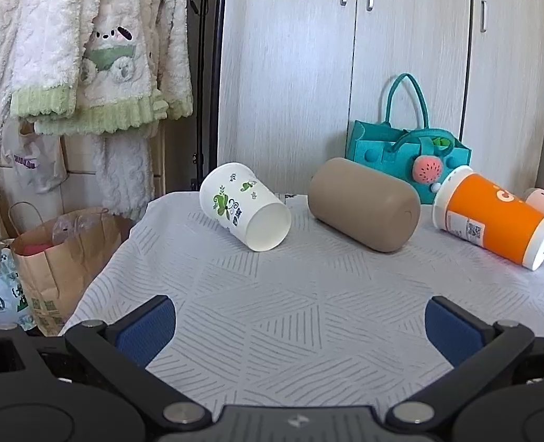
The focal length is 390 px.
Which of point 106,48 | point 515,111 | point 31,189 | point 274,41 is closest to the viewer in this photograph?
point 106,48

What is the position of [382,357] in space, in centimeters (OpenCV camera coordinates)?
(7.1, 8.9, 23.7)

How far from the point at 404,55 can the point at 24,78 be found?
914 millimetres

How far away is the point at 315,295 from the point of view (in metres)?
0.308

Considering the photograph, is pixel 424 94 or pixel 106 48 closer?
pixel 106 48

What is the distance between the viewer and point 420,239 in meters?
0.426

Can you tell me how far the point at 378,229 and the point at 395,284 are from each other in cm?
6.2

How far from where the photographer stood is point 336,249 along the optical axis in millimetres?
389

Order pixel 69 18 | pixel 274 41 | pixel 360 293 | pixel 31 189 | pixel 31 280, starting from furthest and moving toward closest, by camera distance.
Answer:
pixel 31 189
pixel 274 41
pixel 31 280
pixel 69 18
pixel 360 293

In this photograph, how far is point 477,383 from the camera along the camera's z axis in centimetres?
6.4

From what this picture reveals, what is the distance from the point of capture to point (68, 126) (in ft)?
2.061

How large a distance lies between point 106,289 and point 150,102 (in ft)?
1.796

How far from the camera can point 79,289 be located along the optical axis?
90.1cm

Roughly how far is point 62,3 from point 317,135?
718 millimetres

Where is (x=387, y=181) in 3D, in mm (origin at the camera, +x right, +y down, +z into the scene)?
(115, -39, 380)

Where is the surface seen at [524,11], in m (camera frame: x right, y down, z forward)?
(0.787, -0.660, 0.910)

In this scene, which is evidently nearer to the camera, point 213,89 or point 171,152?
point 213,89

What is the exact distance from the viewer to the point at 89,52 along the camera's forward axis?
60.2 centimetres

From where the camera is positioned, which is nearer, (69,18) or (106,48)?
(69,18)

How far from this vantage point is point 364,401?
20.0 centimetres

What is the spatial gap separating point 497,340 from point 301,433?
2.38 inches

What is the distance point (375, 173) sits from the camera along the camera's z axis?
402 mm

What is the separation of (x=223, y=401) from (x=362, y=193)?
0.824 ft
